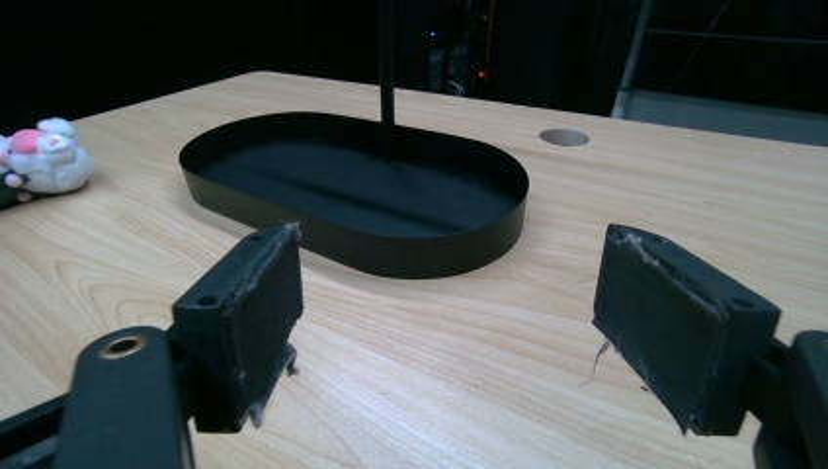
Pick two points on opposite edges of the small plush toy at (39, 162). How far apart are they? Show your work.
True size ≈ 5.1 cm
Opposite edges: (31, 129), (47, 193)
Size in pixels = sqrt((47 - 31)^2 + (193 - 129)^2) = 66 px
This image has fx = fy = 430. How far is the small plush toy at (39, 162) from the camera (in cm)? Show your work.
Depth = focal length * true size / size in pixels = 430 * 5.1 / 66 = 33.2 cm
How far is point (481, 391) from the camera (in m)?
0.18
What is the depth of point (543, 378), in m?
0.19
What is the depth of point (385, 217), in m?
0.30
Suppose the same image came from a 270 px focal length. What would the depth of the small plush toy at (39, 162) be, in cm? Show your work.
Depth = focal length * true size / size in pixels = 270 * 5.1 / 66 = 20.9 cm
